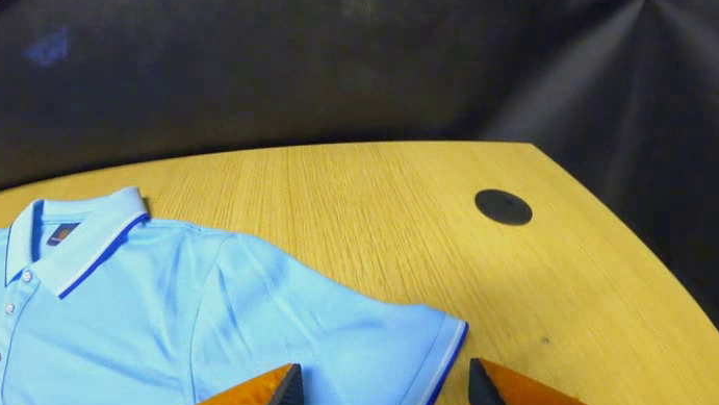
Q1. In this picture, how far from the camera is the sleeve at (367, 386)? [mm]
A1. ~137 mm

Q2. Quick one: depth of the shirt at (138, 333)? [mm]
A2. ~145 mm

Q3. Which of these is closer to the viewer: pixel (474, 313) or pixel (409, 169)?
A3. pixel (474, 313)

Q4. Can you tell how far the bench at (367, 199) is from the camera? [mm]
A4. ~278 mm

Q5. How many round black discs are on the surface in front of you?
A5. One

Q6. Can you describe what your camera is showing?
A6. A light blue polo shirt with dark blue and white trim lies on a wooden table against a black backdrop, with my two orange and black gripper fingers at the bottom edge.

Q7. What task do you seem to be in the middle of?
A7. Probably folding or handling clothing

